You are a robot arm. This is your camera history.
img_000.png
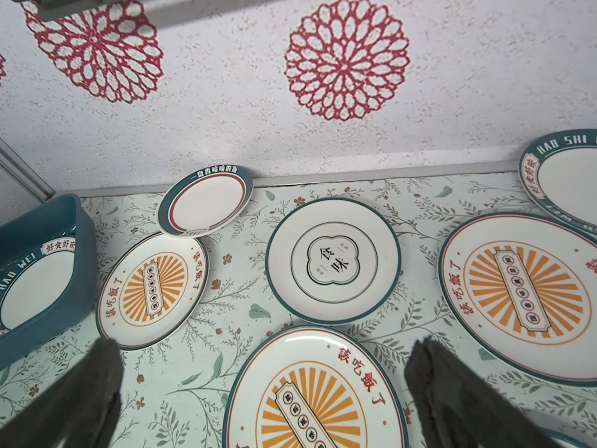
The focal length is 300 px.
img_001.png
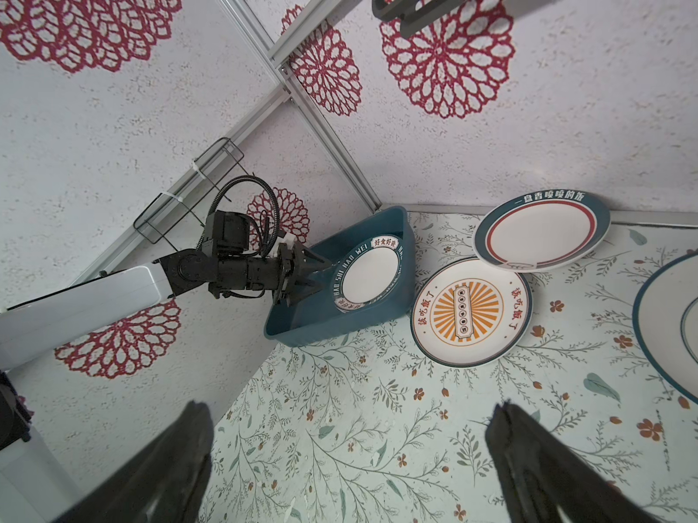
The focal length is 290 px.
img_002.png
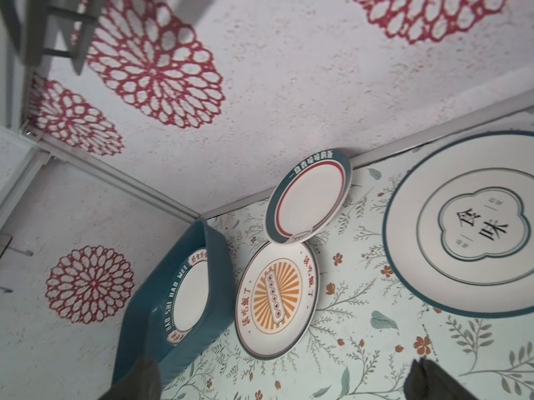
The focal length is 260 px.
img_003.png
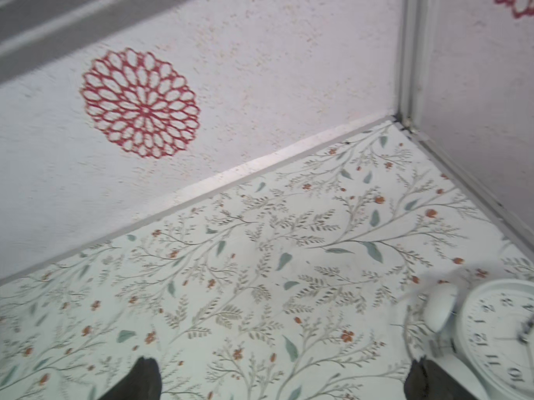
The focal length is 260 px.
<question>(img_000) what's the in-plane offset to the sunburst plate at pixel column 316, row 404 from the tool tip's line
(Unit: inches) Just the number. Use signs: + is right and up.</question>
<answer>(1.9, -9.8)</answer>
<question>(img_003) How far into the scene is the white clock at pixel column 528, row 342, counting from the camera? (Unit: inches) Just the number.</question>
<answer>8.8</answer>
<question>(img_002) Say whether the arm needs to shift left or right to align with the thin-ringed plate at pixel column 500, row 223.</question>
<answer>right</answer>
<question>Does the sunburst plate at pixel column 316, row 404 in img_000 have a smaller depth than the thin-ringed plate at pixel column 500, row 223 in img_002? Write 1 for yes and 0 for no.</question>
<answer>0</answer>
